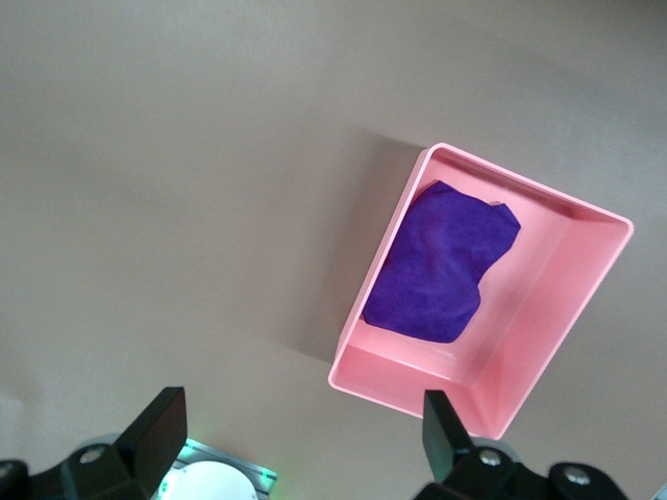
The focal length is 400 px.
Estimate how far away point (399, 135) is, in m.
0.507
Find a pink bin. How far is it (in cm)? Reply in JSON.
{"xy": [536, 291], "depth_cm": 55.2}
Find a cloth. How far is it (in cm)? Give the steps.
Pixel: (452, 234)
Edges: (411, 335), (472, 198)
Span in the image = sqrt((472 - 411)^2 + (335 - 198)^2) = 150 px
True span: about 20.8 cm
Depth = focal length * true span / span in the image = 400 * 20.8 / 150 = 55.5 cm
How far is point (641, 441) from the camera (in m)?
0.628
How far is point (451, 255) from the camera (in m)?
0.525
